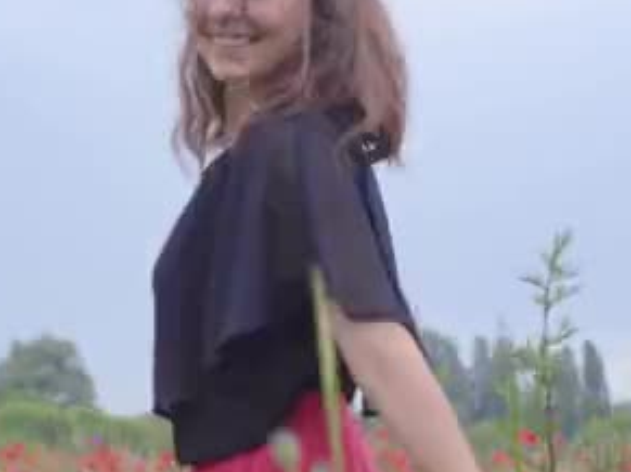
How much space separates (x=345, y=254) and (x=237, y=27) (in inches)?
18.5

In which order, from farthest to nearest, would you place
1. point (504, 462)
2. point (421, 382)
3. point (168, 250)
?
point (504, 462) > point (168, 250) > point (421, 382)

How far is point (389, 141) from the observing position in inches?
100

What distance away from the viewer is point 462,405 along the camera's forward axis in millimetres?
2386

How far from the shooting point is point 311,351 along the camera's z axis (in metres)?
2.23

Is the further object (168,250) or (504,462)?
(504,462)

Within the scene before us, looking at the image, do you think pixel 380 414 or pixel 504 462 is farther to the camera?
pixel 504 462

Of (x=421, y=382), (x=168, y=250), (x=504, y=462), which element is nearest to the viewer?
(x=421, y=382)

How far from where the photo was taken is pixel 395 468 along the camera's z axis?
444cm

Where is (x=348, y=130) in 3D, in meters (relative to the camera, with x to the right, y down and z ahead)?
(0.04, -0.13, 2.40)

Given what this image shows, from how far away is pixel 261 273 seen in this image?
2229 millimetres

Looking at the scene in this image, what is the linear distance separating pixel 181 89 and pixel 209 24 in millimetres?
402

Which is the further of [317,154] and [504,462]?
[504,462]

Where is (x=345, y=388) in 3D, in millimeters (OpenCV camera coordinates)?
(38, 193, 2416)

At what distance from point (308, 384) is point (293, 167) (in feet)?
0.84

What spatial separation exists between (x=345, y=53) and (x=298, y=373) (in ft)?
1.78

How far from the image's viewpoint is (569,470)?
218cm

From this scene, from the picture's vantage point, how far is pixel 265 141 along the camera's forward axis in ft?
7.55

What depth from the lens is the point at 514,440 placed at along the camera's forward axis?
2.12m

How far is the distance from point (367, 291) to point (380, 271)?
0.04 meters

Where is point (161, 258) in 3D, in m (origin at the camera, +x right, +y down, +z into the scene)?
(-0.20, 0.03, 2.50)

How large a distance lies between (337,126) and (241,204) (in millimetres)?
176

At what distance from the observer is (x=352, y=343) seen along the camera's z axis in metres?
2.12
